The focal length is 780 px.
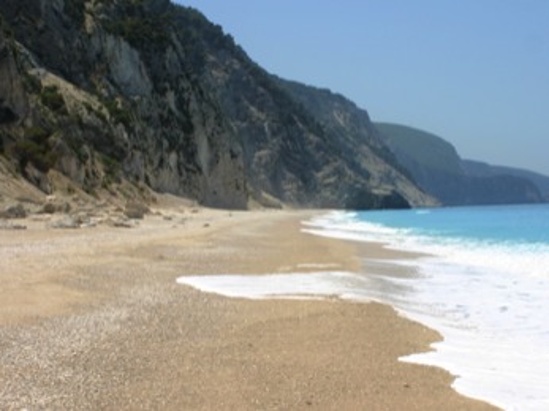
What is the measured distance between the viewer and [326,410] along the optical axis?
484 cm

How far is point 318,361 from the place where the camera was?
243 inches

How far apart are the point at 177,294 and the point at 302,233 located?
23.8 metres

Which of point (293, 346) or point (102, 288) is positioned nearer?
point (293, 346)

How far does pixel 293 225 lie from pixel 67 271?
33.2 metres

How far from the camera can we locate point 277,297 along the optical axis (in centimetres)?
1013

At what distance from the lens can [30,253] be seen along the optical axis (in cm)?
1437

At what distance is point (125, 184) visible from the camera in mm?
56331

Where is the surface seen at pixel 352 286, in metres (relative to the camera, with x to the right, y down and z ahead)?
(1.20, 1.26, 12.09)

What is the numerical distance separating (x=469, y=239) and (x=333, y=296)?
65.7ft

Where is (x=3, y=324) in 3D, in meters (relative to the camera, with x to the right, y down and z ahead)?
(-2.46, 1.09, 7.13)

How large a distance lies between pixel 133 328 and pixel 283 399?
8.79 feet

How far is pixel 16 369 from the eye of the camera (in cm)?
550

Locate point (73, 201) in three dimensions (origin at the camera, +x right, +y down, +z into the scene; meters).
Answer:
(-10.52, -0.21, 41.08)

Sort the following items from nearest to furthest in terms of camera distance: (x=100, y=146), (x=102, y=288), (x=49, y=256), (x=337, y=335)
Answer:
(x=337, y=335)
(x=102, y=288)
(x=49, y=256)
(x=100, y=146)

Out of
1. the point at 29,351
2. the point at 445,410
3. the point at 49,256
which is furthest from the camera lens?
the point at 49,256

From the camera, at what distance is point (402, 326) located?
8.11m

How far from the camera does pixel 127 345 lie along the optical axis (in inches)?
256

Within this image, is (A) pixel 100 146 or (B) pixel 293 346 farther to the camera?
(A) pixel 100 146

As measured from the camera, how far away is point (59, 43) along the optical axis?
63959 millimetres

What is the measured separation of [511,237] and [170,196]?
4125 cm

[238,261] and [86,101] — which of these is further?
[86,101]

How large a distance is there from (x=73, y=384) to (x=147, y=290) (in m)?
5.16
